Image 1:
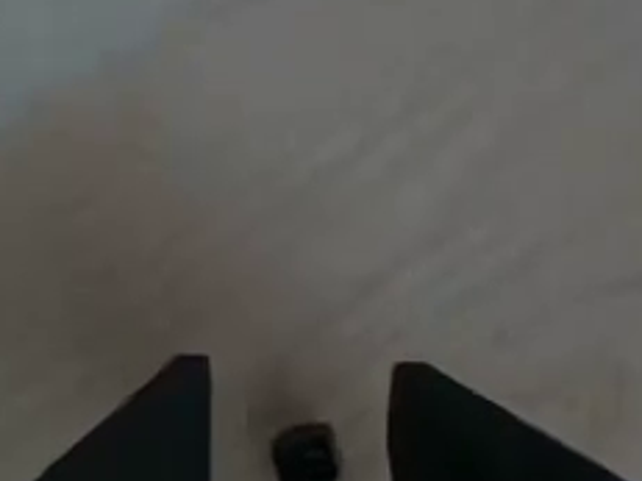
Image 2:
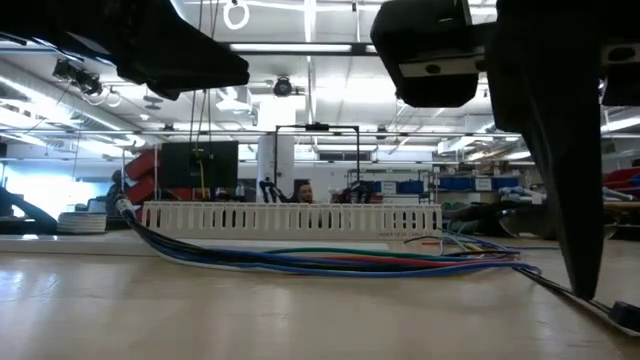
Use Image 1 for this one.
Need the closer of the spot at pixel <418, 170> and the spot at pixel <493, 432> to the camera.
the spot at pixel <493, 432>
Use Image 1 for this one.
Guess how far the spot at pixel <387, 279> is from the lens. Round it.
12 centimeters
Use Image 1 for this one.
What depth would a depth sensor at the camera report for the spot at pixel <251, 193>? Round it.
11 centimeters
